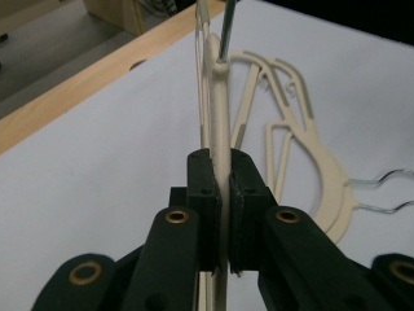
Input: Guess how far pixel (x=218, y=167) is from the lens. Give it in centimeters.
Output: ~9.3 centimeters
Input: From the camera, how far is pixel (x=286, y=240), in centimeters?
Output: ~6.5 centimeters
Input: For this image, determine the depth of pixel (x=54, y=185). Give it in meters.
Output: ~0.299 meters
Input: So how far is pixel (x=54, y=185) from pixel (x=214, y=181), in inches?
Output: ~10.7 inches
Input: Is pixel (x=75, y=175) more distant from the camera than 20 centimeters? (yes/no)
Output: yes
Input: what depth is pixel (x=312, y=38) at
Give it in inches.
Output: ~17.1 inches
